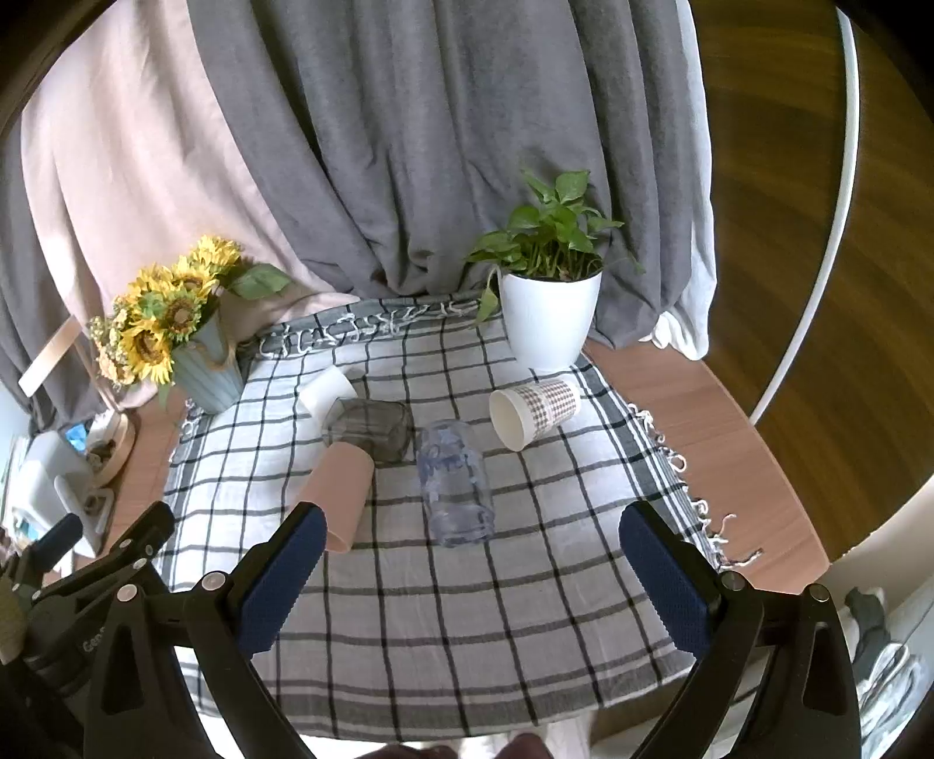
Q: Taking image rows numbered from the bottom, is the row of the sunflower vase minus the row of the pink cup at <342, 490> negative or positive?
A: Positive.
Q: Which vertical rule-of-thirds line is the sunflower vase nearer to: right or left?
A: Left.
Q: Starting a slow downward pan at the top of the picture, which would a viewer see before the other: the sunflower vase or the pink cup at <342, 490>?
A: The sunflower vase.
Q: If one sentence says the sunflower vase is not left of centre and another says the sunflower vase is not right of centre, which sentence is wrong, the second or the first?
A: The first.
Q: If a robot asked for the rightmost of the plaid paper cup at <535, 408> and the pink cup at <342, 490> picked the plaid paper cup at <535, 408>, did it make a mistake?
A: No.
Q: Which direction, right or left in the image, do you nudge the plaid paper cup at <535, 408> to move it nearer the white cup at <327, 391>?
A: Left.
